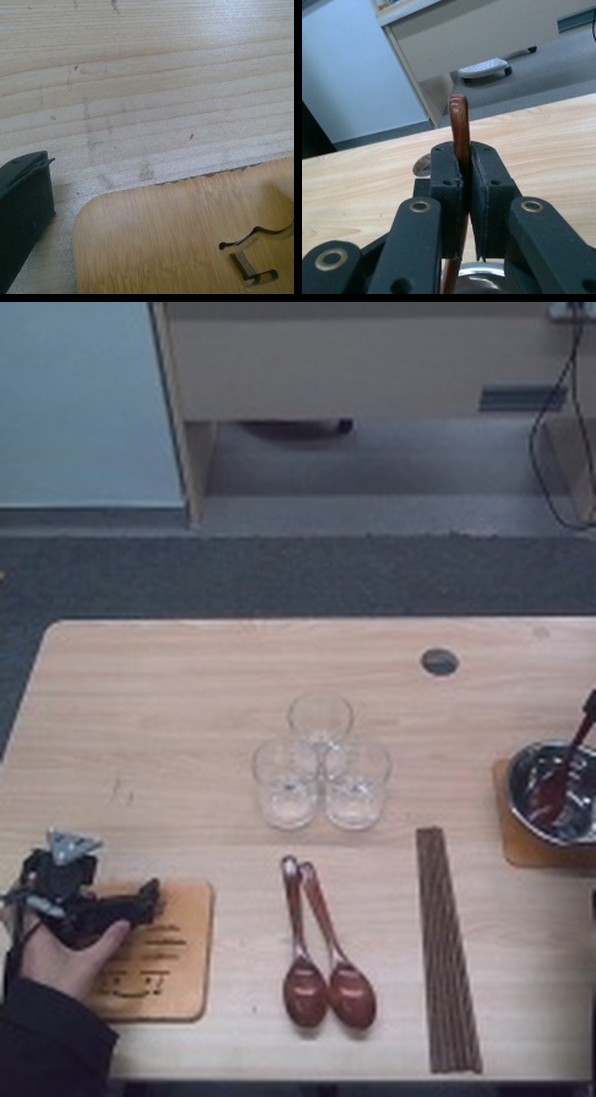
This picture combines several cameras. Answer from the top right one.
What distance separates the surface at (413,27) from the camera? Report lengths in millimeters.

approximately 1347 millimeters

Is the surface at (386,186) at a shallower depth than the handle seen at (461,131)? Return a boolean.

false

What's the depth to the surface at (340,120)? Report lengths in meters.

approximately 1.764 meters

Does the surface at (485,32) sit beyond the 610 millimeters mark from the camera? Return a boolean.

true

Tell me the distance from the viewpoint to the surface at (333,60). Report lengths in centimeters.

approximately 152.1 centimeters

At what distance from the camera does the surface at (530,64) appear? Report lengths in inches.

approximately 73.7 inches

